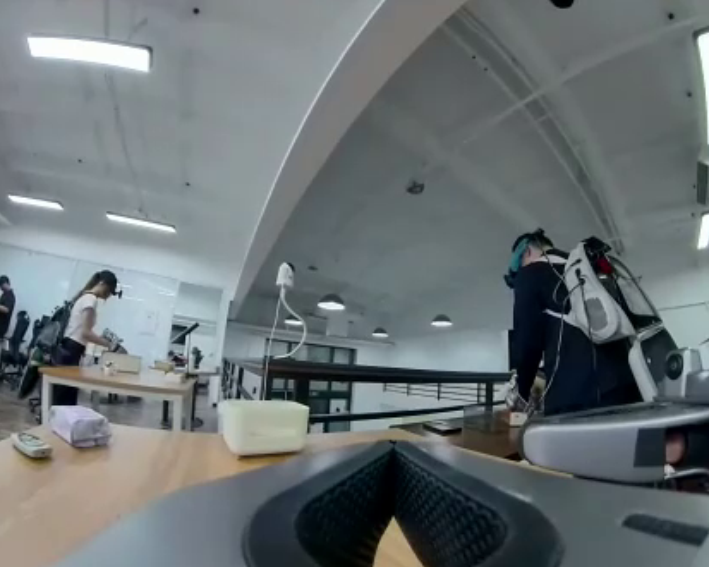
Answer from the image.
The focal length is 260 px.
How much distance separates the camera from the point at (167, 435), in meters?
0.608
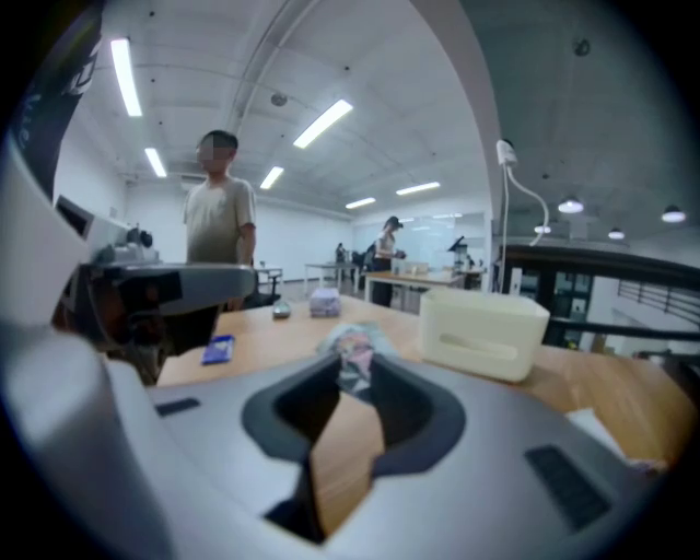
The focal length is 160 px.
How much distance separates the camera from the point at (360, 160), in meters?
3.990
